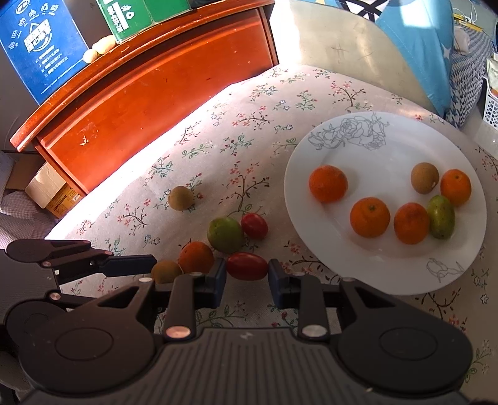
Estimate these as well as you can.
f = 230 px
Prompt: Is the right half of the image free of the part of the white plate at (377,148)?
Response: no

Prompt: Suppose the kiwi at (424,173) stays put and the red tomato at (244,266) gets nudged toward it. Seen from the camera, does the red tomato at (244,266) slide right or left?
Response: right

